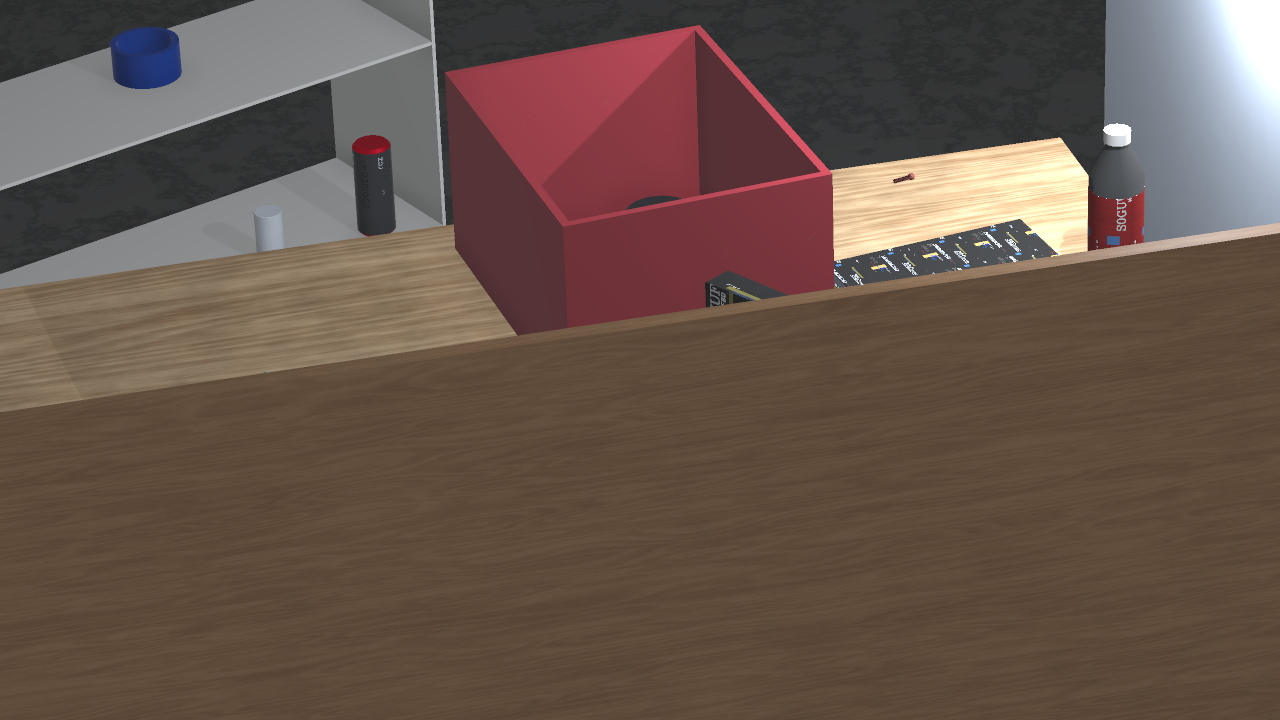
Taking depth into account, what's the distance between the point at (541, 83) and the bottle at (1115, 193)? ~0.65 meters
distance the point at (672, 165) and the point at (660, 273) ~0.43 meters
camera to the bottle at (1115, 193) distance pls ~5.26 meters
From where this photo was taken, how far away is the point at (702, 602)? ~4.67 meters
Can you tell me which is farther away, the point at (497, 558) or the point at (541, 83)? the point at (541, 83)
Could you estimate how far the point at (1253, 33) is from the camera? ~5.08 meters
